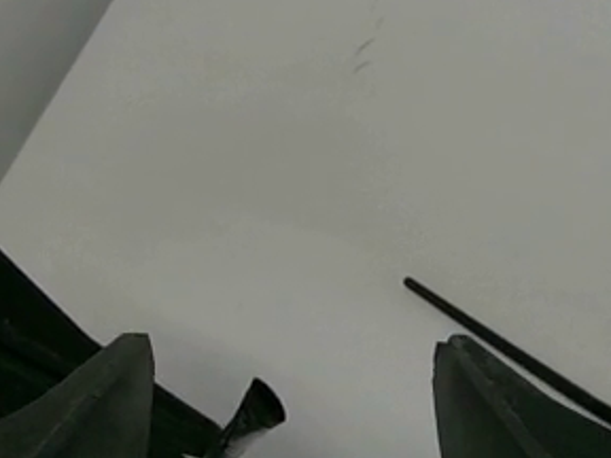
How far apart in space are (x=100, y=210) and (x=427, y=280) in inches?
12.27

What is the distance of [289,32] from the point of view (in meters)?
0.631

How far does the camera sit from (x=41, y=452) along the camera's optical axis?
0.091 m

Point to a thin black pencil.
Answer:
(550, 372)

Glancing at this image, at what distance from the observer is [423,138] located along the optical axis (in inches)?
19.80

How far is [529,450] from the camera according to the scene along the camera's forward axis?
0.091 meters

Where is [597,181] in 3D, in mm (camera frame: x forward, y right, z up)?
(421, 147, 24)

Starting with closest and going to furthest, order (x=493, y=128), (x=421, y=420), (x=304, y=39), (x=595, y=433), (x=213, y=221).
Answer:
(x=595, y=433), (x=421, y=420), (x=493, y=128), (x=213, y=221), (x=304, y=39)

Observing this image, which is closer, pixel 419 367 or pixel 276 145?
pixel 419 367

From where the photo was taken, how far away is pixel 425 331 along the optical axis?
437 mm

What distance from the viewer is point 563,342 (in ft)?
1.282

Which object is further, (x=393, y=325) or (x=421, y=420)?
(x=393, y=325)

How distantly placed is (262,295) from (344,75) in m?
0.165

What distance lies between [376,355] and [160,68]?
373 millimetres

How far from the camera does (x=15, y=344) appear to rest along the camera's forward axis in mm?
172

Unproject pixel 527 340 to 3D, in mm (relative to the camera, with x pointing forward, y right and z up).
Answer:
(402, 107, -54)

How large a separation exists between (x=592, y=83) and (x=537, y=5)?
0.077 meters

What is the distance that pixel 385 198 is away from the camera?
1.631 ft
